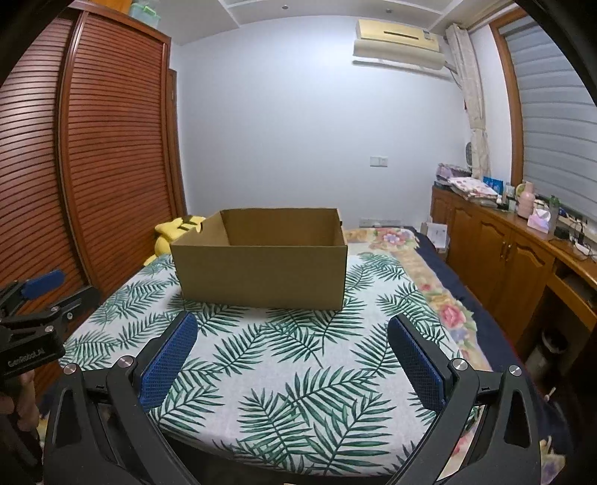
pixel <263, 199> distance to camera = 222 cm
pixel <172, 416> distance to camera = 19 cm
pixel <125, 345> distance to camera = 29 cm
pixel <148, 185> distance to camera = 101 cm
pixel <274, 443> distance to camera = 17 cm
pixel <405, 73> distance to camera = 153 cm
